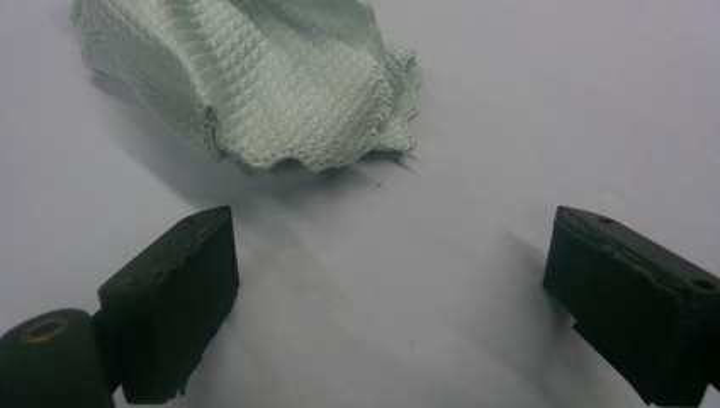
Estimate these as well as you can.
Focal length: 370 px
Distance to the spot at pixel 520,121 exceeds distance to the crumpled pale-green waffle-weave cloth at pixel 257,77 by how much?
a: 4.6 centimeters b: 2.6 centimeters
b: 2.6 centimeters

Say which is nearer to the lens: the spot at pixel 576,240 or the spot at pixel 41,286.
a: the spot at pixel 41,286 b: the spot at pixel 576,240
b: the spot at pixel 576,240

depth from camera for the spot at pixel 19,213
a: 11.0 centimeters b: 6.7 centimeters
a: 11.0 centimeters

Based on this photo, what's the distance between the spot at pixel 534,349 and the crumpled pale-green waffle-weave cloth at pixel 257,77?
a: 16.4 centimeters b: 10.2 centimeters c: 42.4 centimeters d: 26.3 centimeters
b: 10.2 centimeters

Estimate depth: the spot at pixel 221,335.
a: 6.0 centimeters b: 9.4 centimeters c: 14.6 centimeters d: 22.6 centimeters
b: 9.4 centimeters

